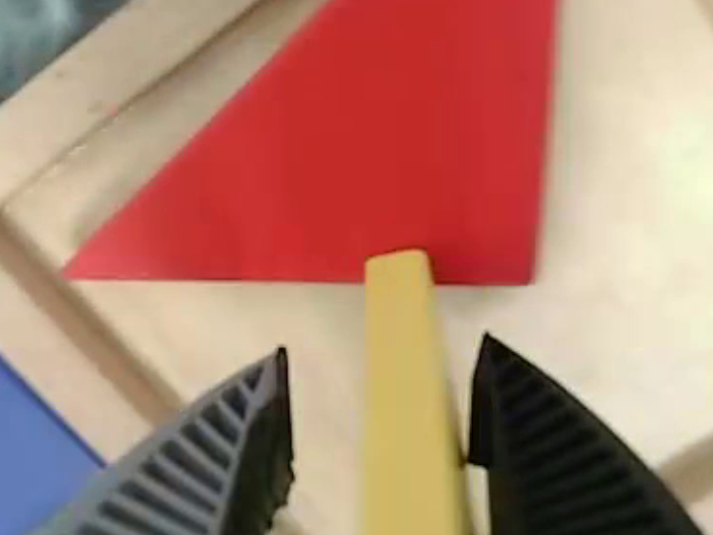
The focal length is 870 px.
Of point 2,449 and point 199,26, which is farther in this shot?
point 2,449

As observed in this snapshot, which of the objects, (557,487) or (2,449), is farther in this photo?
(2,449)

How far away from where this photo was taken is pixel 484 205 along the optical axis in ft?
0.402

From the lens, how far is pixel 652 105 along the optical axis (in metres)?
0.123

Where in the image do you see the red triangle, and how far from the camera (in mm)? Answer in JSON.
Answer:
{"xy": [397, 122], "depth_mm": 119}

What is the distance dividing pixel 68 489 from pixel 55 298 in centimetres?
3.3

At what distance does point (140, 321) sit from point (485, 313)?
0.170ft

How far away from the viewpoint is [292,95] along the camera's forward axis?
119 mm

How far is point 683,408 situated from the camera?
0.140 metres

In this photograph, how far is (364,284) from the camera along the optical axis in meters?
0.129

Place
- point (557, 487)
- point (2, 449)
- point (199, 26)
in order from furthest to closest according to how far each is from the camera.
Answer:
point (2, 449)
point (199, 26)
point (557, 487)

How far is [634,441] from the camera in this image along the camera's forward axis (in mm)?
142

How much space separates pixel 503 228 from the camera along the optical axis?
12.3 centimetres

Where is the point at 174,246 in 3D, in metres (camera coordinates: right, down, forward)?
(-0.026, -0.003, 0.124)

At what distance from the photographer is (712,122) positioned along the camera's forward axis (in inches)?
4.87

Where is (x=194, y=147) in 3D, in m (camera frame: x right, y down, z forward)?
(-0.022, -0.016, 0.121)

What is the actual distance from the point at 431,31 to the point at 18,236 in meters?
0.065

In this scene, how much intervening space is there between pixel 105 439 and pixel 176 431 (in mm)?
37
